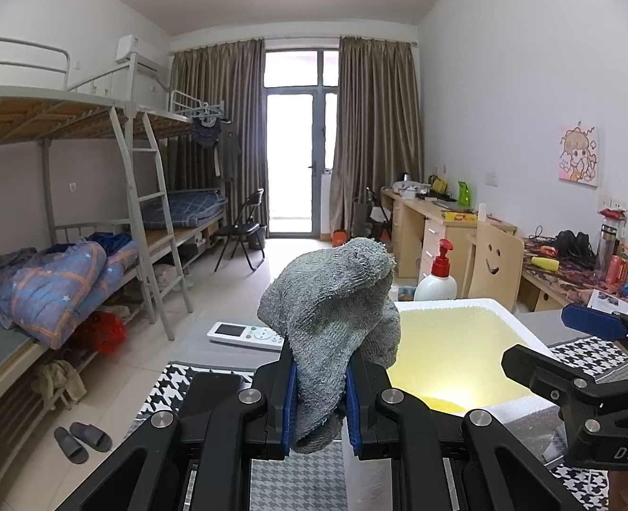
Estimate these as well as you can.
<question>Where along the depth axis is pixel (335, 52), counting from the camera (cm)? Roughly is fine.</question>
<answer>321 centimeters or so.</answer>
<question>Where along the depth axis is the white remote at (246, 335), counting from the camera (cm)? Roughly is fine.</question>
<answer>48 centimeters or so.</answer>
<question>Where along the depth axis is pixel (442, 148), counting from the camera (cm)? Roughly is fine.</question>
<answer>279 centimeters or so.</answer>
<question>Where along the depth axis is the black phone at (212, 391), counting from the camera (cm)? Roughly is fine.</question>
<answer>35 centimeters or so.</answer>
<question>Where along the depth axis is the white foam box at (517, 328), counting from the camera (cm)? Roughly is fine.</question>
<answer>23 centimeters or so.</answer>
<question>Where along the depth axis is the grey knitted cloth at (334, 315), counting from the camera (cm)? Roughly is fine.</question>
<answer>10 centimeters or so.</answer>
